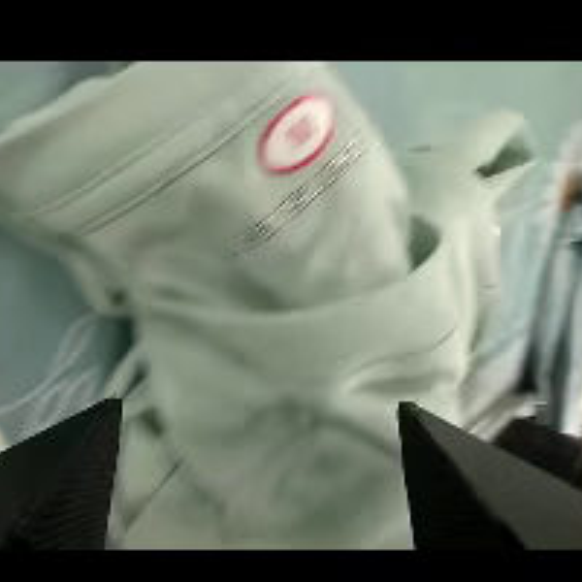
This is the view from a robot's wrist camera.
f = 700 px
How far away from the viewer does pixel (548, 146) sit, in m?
0.566
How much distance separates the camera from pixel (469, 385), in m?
0.565
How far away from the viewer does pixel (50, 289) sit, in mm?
230
